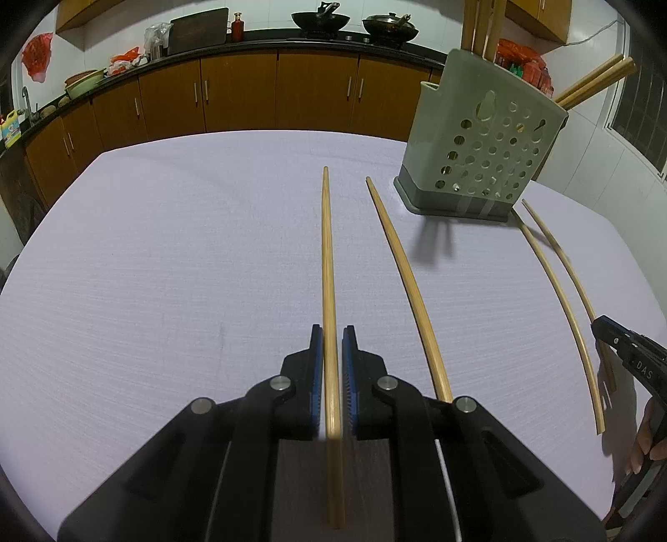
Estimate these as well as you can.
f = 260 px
> Where along the depth axis is point (154, 189), counting from the camera?
Around 204 mm.
> Tell me if point (342, 225) is farther away than point (191, 368).
yes
> Estimate how far from the lens point (377, 340) is.
The depth is 135 mm.
> What's the range from the camera to point (296, 182)?
Approximately 223 mm.
